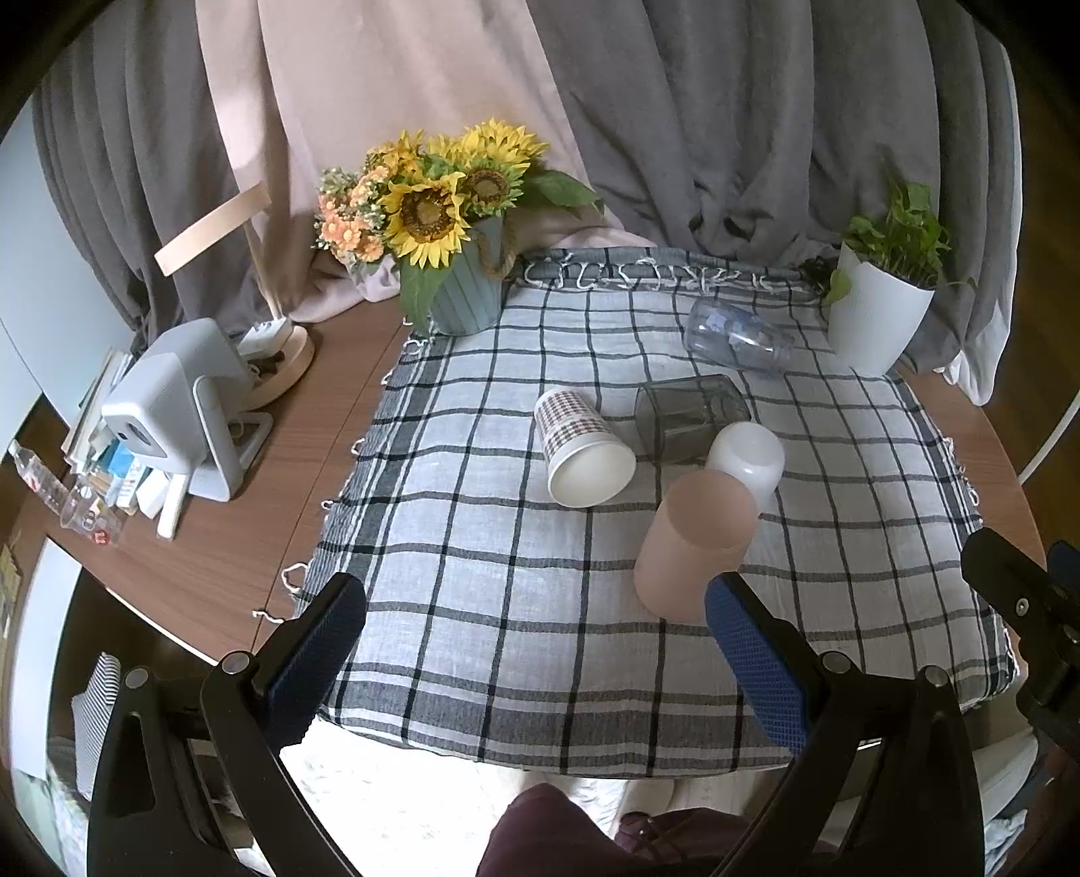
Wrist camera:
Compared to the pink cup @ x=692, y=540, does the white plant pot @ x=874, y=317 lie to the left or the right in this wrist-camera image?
right

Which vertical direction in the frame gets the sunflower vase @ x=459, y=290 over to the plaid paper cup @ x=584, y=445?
down

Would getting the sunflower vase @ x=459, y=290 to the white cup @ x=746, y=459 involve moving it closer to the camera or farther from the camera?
closer

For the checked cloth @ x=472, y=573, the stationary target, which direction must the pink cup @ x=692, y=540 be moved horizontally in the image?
left

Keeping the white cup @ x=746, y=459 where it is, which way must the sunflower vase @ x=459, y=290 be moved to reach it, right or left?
right

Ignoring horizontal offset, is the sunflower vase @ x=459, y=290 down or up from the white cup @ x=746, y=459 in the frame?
up

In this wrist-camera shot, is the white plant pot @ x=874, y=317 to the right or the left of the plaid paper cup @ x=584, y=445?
right

